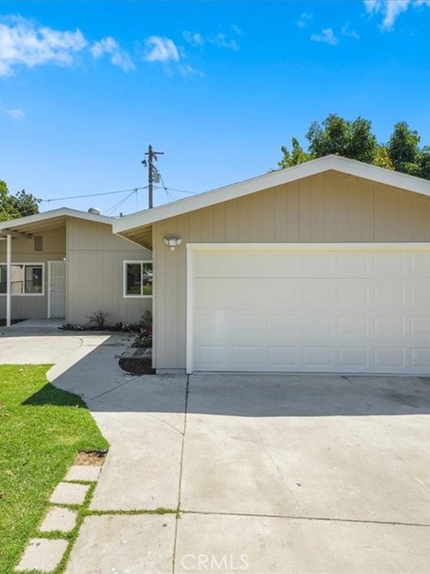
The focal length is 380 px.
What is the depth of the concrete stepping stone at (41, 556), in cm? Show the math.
Opposite edges: (15, 570), (68, 541)
Real span ≈ 39.1 cm
Span in pixels = √((68 − 15)² + (570 − 541)²) = 60 px
Distance from the camera = focal length × real span ÷ span in pixels = 380 × 39.1 ÷ 60 = 247.6 cm
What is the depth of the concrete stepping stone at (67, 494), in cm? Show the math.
Opposite edges: (52, 492), (86, 495)
Real span ≈ 28.5 cm
Span in pixels = √((86 − 52)² + (495 − 492)²) = 34 px
Distance from the camera = focal length × real span ÷ span in pixels = 380 × 28.5 ÷ 34 = 318.5 cm
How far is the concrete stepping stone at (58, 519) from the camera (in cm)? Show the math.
Opposite edges: (40, 523), (76, 523)
Real span ≈ 26.4 cm
Span in pixels = 76 − 40 = 36 px
Distance from the camera = focal length × real span ÷ span in pixels = 380 × 26.4 ÷ 36 = 278.7 cm
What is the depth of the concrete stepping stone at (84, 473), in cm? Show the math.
Opposite edges: (67, 472), (99, 473)
Real span ≈ 30.2 cm
Span in pixels = √((99 − 67)² + (473 − 472)²) = 32 px
Distance from the camera = focal length × real span ÷ span in pixels = 380 × 30.2 ÷ 32 = 358.6 cm
